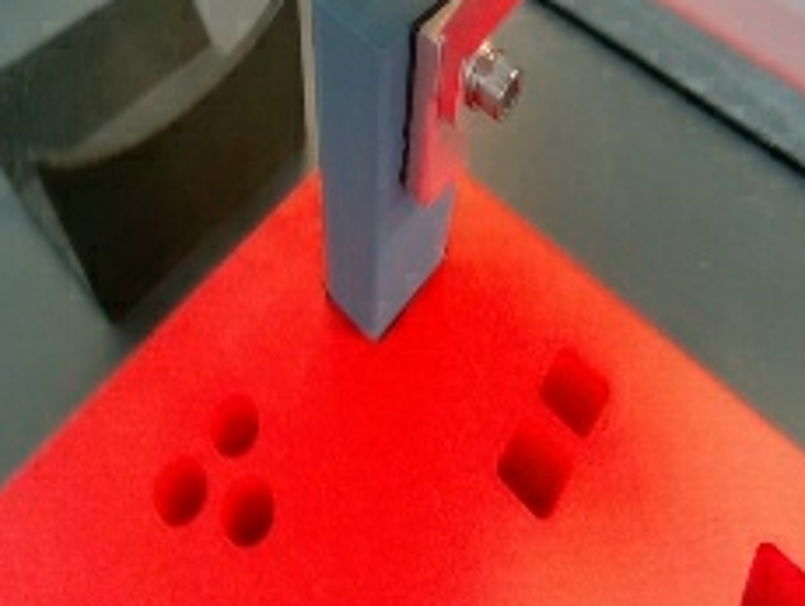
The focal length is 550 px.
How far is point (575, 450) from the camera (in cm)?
16.6
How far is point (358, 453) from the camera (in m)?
0.163
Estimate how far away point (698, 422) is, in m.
0.171
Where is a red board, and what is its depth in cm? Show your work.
Location: (418, 492)
Opposite edges: (57, 437), (778, 437)
Apparent size = 778 - 57 = 721 px
Real size ≈ 22.1 cm
Depth = focal length · real size / apparent size = 550 · 22.1 / 721 = 16.9 cm
